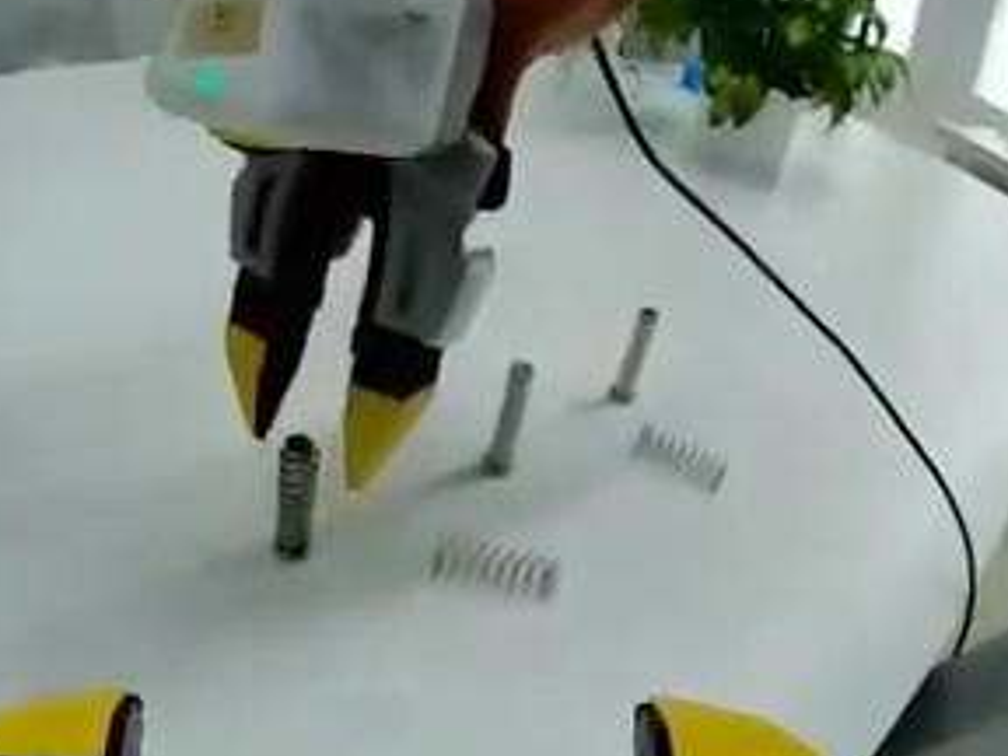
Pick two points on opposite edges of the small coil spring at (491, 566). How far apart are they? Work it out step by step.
Physical size ≈ 5.4 cm
Opposite edges: (435, 552), (557, 583)
Size in pixels = sqrt((557 - 435)^2 + (583 - 552)^2) = 126 px
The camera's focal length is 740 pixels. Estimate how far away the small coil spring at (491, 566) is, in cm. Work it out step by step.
Distance from the camera = focal length * physical size / size in pixels = 740 * 5.4 / 126 = 31.7 cm
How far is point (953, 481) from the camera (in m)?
0.39
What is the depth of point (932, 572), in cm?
32.2
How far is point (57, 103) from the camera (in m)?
0.81
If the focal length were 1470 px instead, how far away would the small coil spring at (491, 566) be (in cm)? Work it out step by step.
Distance from the camera = focal length * physical size / size in pixels = 1470 * 5.4 / 126 = 63.0 cm
